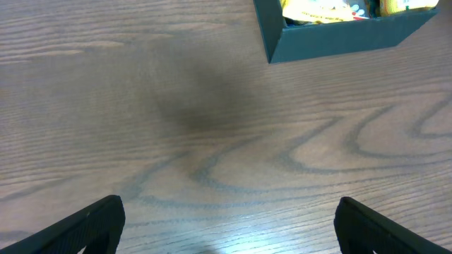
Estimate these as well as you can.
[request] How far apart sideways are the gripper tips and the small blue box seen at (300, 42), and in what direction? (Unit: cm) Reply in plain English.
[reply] 9.3 cm to the right, more or less.
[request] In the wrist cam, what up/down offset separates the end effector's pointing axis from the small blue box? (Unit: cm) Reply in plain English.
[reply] I'd say 4.1 cm up.
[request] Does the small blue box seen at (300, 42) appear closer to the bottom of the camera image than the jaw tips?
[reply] No.
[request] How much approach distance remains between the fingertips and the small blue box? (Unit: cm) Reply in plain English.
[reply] It's 24.0 cm.
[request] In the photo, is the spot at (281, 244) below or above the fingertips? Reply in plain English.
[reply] In the photo, the spot at (281, 244) is below the fingertips.
